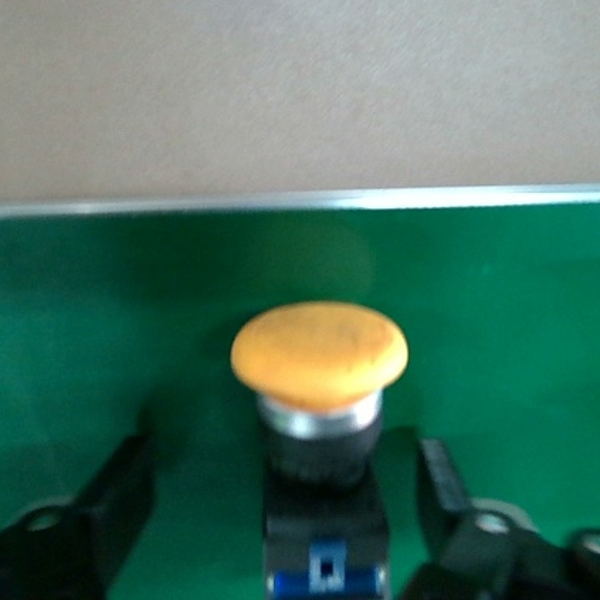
Can the hand, opened 1.1 inches, get around the yellow-orange button at pixel x=311, y=355?
Answer: no
